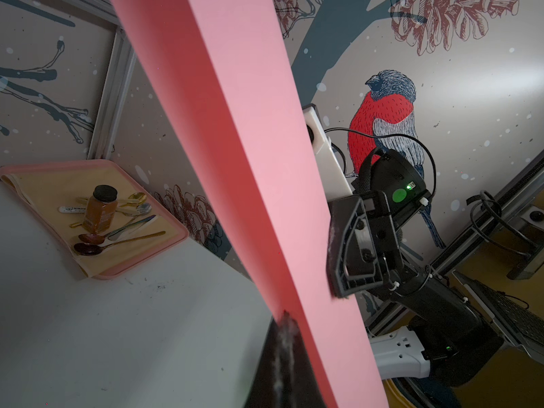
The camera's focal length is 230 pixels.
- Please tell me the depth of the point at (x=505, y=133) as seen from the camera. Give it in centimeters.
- About 49.5 cm.
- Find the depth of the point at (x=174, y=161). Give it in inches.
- About 28.5 in.
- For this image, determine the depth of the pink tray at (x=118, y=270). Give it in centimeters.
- About 52.6 cm.
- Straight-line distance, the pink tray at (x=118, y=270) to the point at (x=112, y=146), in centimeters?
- About 43.1 cm.
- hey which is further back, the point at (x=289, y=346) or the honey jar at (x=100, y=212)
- The honey jar at (x=100, y=212).
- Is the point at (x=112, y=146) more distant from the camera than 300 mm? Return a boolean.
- True
